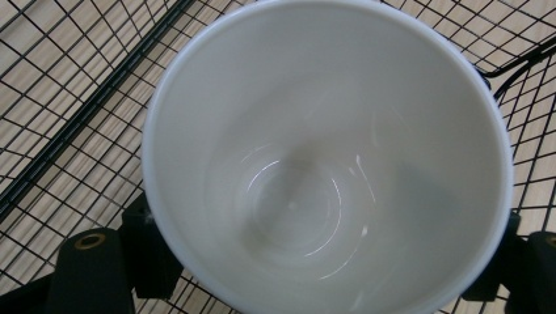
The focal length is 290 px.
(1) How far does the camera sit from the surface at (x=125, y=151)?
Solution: About 6.2 in.
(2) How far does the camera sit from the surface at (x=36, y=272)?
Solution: About 5.5 in.
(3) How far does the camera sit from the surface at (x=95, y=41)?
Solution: About 6.8 in.
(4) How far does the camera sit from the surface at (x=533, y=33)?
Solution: About 8.6 in.
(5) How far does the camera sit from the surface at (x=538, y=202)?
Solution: About 7.3 in.
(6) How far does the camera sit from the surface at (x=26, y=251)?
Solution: About 5.5 in.
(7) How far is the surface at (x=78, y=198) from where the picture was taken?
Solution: About 5.9 in.
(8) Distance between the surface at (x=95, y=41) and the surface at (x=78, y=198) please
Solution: About 3.8 in.
